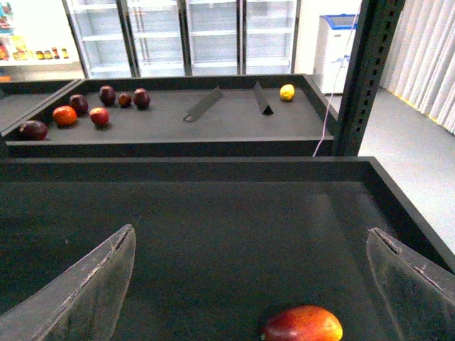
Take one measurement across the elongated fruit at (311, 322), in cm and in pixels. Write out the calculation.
Physical span ≈ 11.1 cm
Opposite edges: (266, 322), (340, 322)
Span in pixels = 340 − 266 = 74 px
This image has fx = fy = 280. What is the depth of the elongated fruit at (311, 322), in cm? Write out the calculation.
Distance = focal length × physical span ÷ span in pixels = 280 × 11.1 ÷ 74 = 42.0 cm
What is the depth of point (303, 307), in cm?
44.6
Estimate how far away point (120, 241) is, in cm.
8.6
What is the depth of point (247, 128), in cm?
108.0
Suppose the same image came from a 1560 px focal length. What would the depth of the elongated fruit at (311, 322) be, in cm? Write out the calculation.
Distance = focal length × physical span ÷ span in pixels = 1560 × 11.1 ÷ 74 = 234.0 cm
